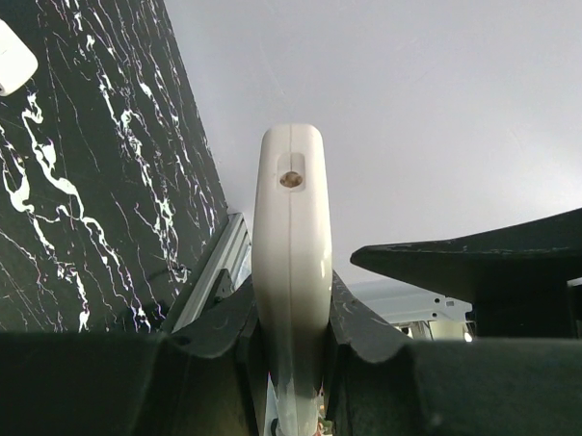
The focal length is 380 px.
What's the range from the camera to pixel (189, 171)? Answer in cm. 56.6 centimetres.
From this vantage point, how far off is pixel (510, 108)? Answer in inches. 27.3 inches.
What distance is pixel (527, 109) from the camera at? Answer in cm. 69.1 centimetres.
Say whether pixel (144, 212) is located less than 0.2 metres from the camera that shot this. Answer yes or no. No.
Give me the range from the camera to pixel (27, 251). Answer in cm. 25.3 centimetres.
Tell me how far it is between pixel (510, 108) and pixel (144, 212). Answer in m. 0.667 metres.
